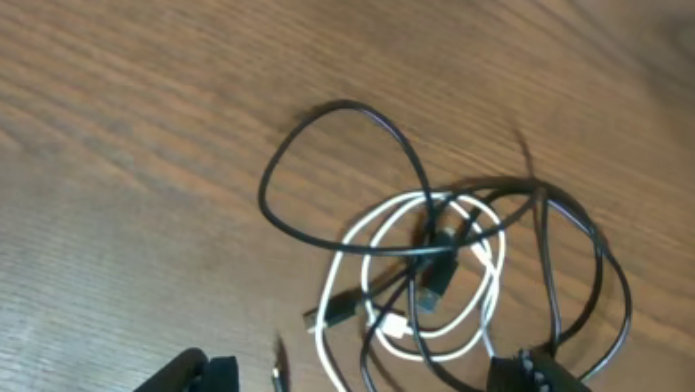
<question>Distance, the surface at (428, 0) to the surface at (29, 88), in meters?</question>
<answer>Roughly 0.257 meters in a straight line.</answer>
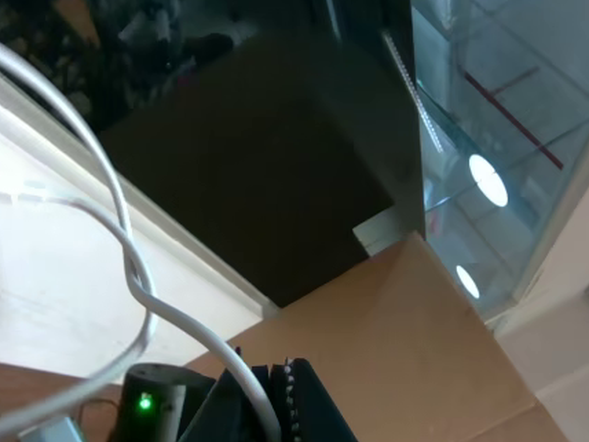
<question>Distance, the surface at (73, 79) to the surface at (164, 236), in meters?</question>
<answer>Roughly 0.268 meters in a straight line.</answer>
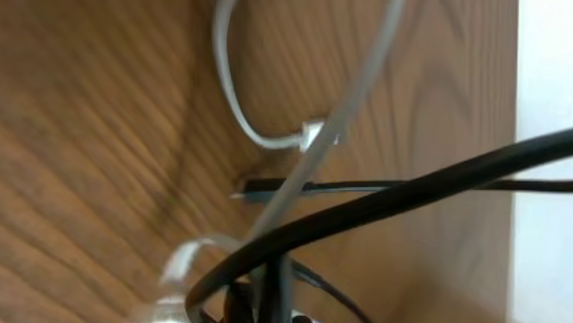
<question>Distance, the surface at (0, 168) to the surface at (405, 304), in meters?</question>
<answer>Roughly 0.397 meters in a straight line.</answer>
